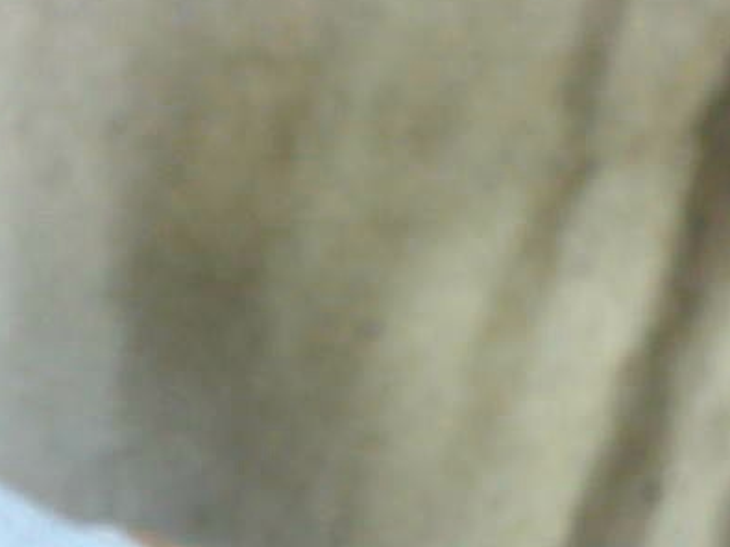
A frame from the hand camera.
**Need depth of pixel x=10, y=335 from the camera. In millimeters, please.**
about 44 mm

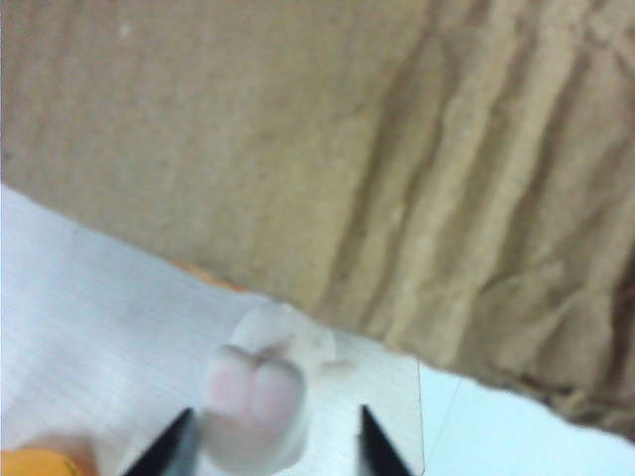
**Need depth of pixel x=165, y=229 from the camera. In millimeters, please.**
about 61 mm

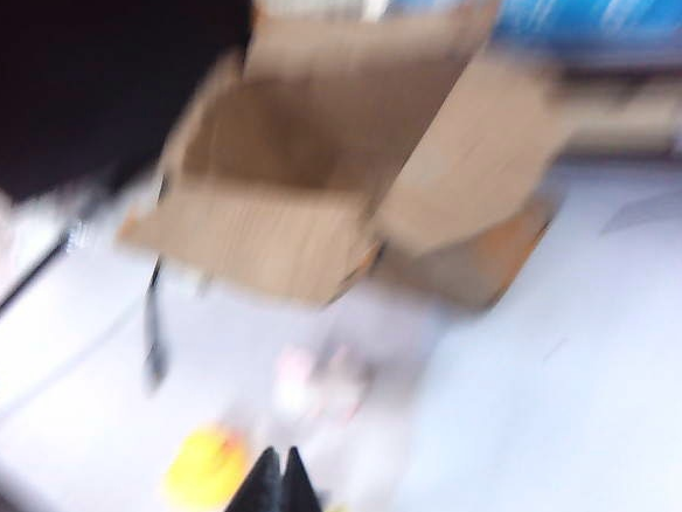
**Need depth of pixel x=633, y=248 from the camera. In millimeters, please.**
about 351 mm

